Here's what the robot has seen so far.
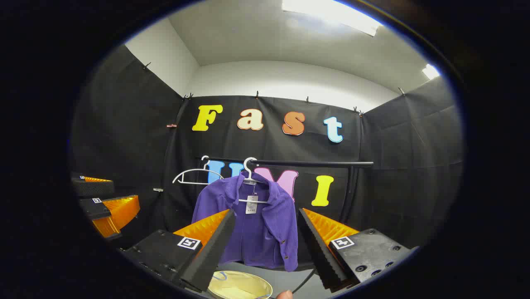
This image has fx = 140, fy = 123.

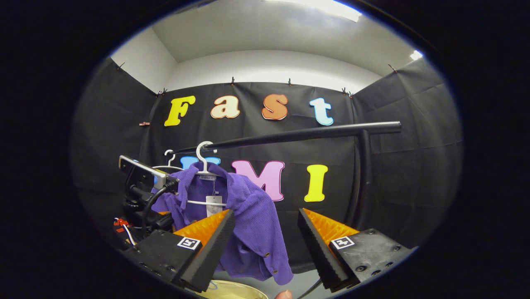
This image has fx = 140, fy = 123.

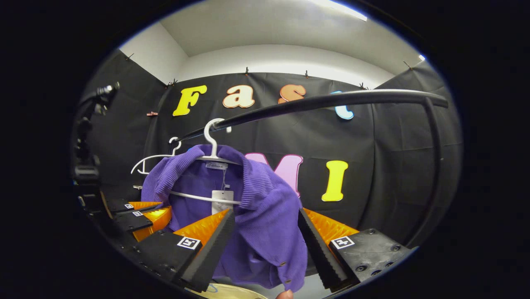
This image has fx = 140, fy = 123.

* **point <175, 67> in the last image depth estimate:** 103 centimeters
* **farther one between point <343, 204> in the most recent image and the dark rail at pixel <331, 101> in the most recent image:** point <343, 204> in the most recent image
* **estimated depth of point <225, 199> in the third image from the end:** 45 centimeters
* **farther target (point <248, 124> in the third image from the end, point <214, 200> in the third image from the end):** point <248, 124> in the third image from the end
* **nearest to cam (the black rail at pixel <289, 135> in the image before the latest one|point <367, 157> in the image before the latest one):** point <367, 157> in the image before the latest one
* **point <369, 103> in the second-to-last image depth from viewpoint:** 85 centimeters
